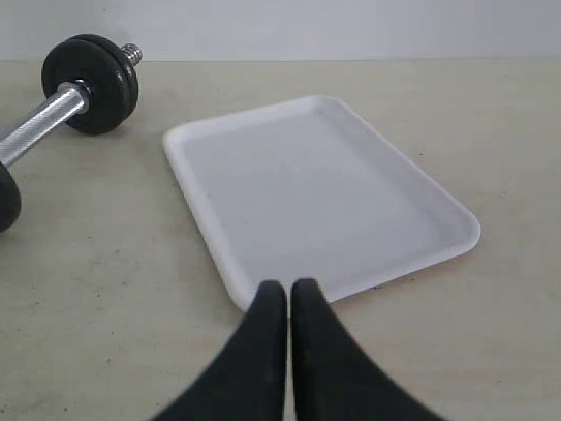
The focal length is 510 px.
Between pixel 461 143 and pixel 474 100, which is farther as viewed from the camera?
pixel 474 100

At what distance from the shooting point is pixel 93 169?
18.81 inches

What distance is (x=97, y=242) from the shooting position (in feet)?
1.312

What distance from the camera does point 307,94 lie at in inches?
23.22

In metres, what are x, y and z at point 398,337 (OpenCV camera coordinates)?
(0.074, 0.080, 0.327)

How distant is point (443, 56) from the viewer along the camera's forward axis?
2.153 ft

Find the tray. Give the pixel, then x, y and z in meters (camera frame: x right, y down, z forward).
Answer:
(315, 189), at (0.031, -0.018, 0.447)

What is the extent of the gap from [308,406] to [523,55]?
696mm

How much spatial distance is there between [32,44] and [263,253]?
0.476m

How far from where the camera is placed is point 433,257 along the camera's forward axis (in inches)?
14.94

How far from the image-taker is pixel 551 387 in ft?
0.981

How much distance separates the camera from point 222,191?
445 millimetres

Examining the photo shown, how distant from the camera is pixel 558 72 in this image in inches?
24.68

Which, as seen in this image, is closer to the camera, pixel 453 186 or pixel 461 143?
pixel 453 186

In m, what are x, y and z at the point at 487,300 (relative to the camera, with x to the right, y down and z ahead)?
(0.140, 0.061, 0.349)

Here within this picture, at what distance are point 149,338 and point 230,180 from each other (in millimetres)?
171

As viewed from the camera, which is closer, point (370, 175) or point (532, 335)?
point (532, 335)

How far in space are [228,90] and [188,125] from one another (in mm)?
101
